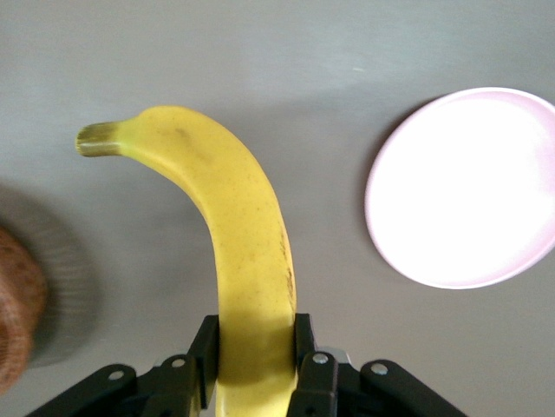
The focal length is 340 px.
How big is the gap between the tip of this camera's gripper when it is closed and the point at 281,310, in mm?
33

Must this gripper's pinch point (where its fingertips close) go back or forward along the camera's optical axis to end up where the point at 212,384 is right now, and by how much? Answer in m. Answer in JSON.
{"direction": "back", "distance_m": 0.028}

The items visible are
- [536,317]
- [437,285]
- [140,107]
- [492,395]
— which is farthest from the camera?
[492,395]

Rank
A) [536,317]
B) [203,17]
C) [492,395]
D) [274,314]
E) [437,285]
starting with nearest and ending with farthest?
[274,314]
[203,17]
[437,285]
[536,317]
[492,395]

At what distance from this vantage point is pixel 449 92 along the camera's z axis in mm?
310

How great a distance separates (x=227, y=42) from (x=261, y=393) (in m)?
0.29

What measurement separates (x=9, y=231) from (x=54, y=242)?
5.1 cm

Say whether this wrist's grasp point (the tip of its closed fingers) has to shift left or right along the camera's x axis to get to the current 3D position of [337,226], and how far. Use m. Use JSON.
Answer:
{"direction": "right", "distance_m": 0.072}

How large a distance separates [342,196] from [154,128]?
228mm

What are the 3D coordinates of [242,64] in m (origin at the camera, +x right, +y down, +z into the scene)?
(-0.035, -0.135, 0.311)

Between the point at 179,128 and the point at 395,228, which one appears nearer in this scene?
the point at 179,128

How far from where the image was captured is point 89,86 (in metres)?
0.32

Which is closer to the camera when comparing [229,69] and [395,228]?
[229,69]

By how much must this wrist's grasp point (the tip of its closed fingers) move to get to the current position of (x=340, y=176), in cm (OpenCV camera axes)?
(7.2, -9.3, 17.6)

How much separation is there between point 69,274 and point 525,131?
50.3 centimetres

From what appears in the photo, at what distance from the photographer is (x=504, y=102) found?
0.30 metres

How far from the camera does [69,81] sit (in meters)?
0.32

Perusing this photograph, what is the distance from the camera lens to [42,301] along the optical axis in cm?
39.3

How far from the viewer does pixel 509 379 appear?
0.41 meters

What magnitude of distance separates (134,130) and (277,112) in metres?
0.19

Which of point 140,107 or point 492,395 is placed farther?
point 492,395

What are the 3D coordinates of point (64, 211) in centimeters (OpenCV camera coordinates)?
(-23.5, 0.2, 36.5)

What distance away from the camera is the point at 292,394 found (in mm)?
91

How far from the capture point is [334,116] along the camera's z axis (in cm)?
32.2

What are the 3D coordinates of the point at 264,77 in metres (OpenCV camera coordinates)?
(-0.015, -0.124, 0.314)

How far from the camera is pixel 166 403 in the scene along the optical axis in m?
0.09

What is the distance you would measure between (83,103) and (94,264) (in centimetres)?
17.7
